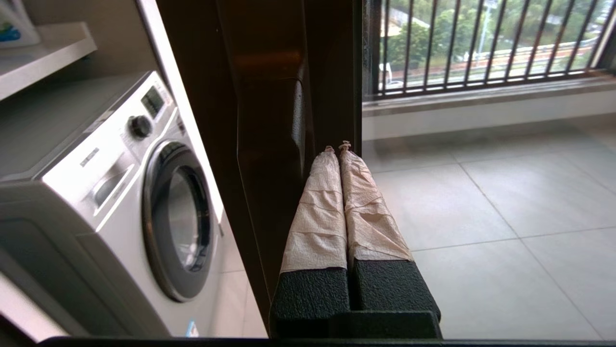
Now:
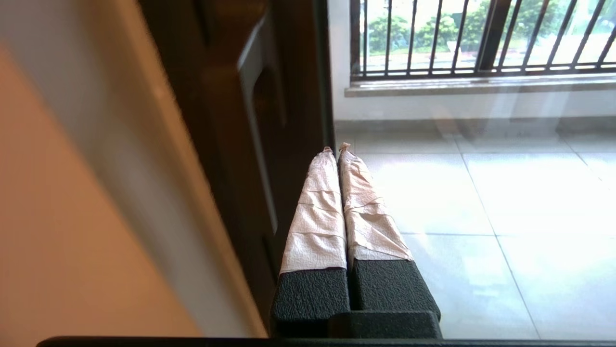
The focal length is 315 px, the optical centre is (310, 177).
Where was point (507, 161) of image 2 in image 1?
[398, 178]
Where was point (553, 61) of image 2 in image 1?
[429, 83]
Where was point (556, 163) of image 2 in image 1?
[440, 176]
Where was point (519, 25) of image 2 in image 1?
[393, 51]
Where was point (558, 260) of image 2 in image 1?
[438, 274]
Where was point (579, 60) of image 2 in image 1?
[450, 81]
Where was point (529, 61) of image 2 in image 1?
[409, 84]
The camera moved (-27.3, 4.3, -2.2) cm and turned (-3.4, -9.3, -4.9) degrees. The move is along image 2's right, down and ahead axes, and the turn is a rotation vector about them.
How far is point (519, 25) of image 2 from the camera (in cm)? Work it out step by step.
Same point in image 1: (393, 51)
Lens distortion: small
Corrected for the turn = (393, 51) rotated by (3.4, 9.3, 4.9) degrees = (466, 31)
Disparity in x = 466 − 519 = -53 px
Pixels from centre = 466 − 310 = 156 px
Depth = (focal length × move right − pixels from centre × move ahead) ÷ disparity = (315 × (-27.3) − 156 × (-2.2)) ÷ (-53) = (-8599.5 − (-343.2)) ÷ (-53) = -8256.3 ÷ (-53) = 155.8 cm
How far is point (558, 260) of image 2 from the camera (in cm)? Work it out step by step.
Same point in image 1: (438, 274)
Lens distortion: small
Corrected for the turn = (438, 274) rotated by (3.4, 9.3, 4.9) degrees = (490, 274)
Disparity in x = 490 − 558 = -68 px
Pixels from centre = 490 − 310 = 180 px
Depth = (focal length × move right − pixels from centre × move ahead) ÷ disparity = (315 × (-27.3) − 180 × (-2.2)) ÷ (-68) = (-8599.5 − (-396)) ÷ (-68) = -8203.5 ÷ (-68) = 120.6 cm
